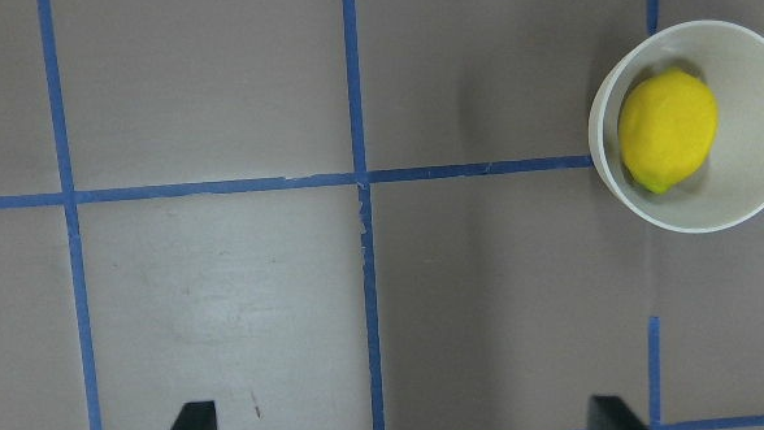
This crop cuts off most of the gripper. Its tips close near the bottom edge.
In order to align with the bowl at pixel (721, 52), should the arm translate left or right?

right

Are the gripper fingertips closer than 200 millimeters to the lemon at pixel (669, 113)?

No

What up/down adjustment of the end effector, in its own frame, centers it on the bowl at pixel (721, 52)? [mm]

130 up

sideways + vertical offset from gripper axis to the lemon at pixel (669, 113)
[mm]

217 right; 84 up

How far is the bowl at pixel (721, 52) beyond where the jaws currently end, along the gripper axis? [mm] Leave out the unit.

303

